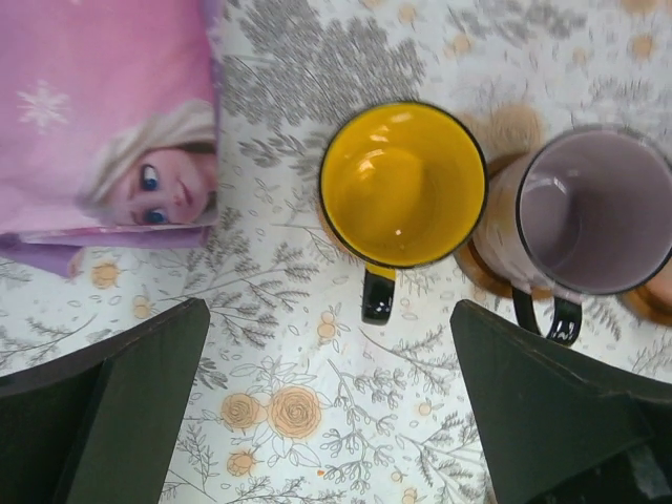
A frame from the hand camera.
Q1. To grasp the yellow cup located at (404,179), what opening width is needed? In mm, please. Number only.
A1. 87

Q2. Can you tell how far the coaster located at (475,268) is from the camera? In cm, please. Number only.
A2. 29.2

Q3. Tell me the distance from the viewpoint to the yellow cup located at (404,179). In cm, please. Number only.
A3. 29.4

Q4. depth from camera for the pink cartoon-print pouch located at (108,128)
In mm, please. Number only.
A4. 275

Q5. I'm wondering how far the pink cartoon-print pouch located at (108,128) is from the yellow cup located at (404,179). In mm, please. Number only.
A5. 207

